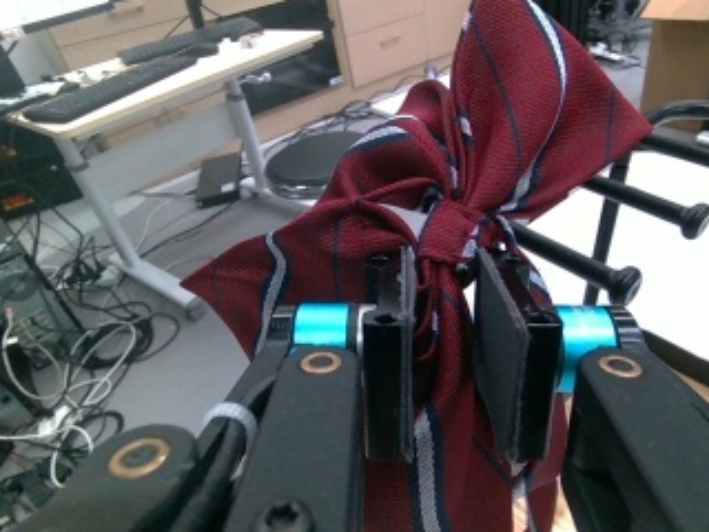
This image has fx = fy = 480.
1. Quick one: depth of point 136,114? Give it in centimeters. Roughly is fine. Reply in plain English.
115 cm.
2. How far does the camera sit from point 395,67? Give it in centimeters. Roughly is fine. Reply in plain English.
Around 282 cm.
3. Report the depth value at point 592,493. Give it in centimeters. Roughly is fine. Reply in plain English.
Estimated at 7 cm.
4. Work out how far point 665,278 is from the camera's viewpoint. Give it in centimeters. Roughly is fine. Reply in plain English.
38 cm from the camera.
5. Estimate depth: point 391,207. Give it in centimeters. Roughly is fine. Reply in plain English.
Its depth is about 12 cm.
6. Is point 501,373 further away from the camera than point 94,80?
no
